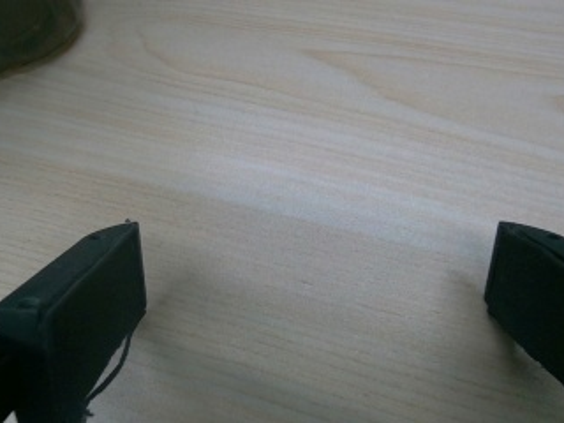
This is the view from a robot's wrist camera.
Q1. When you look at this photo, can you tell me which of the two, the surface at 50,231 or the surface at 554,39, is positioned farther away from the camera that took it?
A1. The surface at 554,39.

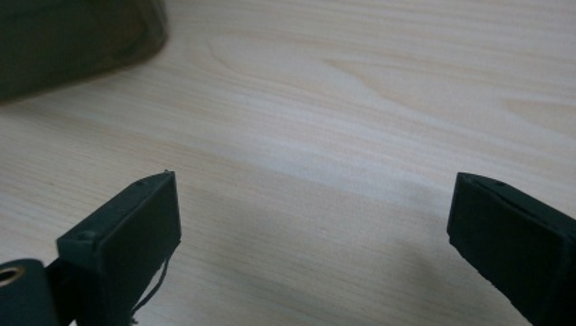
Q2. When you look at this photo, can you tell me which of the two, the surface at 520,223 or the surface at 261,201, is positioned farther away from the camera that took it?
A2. The surface at 261,201.

